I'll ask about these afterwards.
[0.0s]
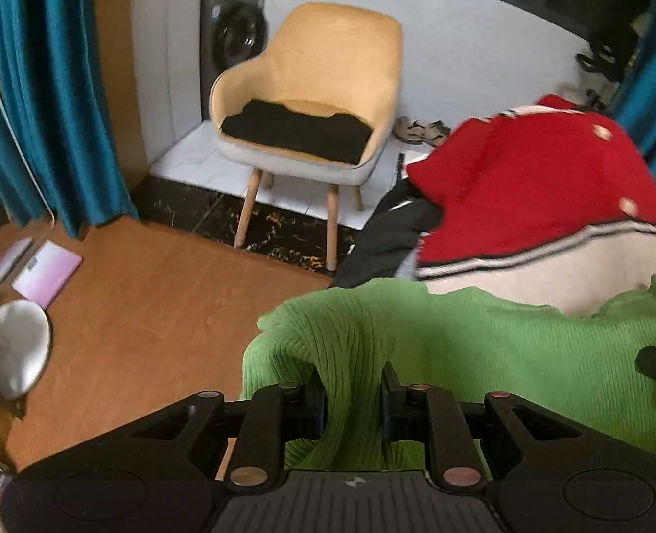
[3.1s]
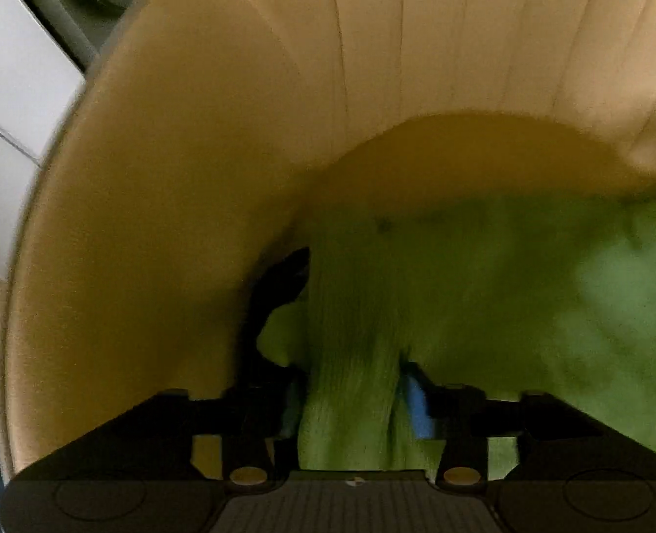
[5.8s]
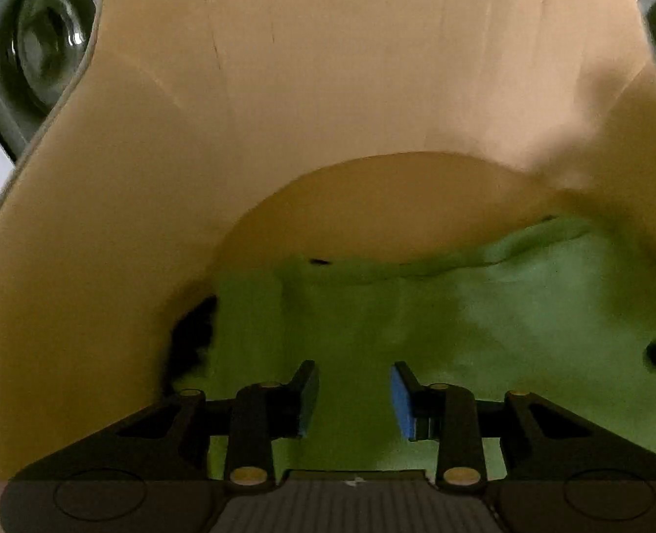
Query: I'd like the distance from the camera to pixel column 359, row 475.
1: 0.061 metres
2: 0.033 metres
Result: 1
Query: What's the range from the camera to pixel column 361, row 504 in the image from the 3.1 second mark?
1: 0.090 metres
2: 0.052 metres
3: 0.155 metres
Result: 2
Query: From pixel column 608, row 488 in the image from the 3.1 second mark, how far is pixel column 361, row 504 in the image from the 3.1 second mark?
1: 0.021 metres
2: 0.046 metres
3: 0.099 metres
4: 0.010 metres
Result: 2
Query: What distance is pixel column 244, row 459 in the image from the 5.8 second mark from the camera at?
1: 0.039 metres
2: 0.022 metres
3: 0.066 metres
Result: 3
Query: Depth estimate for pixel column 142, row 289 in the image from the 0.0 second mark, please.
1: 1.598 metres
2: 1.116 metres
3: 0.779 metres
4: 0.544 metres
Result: 2
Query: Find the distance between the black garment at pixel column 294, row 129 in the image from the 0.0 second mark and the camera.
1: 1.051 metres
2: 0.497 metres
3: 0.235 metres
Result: 1
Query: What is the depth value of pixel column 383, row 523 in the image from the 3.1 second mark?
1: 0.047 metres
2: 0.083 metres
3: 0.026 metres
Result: 1
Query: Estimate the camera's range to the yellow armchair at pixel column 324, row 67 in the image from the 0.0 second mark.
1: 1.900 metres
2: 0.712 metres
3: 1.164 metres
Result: 3
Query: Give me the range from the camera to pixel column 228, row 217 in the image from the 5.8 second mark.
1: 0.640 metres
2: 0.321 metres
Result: 2
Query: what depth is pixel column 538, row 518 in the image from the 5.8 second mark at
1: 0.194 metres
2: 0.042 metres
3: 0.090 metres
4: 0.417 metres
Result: 2
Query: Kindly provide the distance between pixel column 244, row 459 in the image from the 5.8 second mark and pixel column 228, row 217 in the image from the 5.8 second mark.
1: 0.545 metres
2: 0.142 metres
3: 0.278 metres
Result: 3
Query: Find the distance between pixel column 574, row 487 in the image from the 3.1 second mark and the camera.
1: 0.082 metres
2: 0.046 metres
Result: 2
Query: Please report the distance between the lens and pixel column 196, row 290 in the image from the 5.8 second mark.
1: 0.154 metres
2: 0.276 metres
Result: 2
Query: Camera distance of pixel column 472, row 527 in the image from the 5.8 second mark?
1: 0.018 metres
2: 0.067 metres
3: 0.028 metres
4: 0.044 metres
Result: 4
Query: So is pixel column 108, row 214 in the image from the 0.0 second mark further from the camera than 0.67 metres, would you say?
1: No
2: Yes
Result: 2
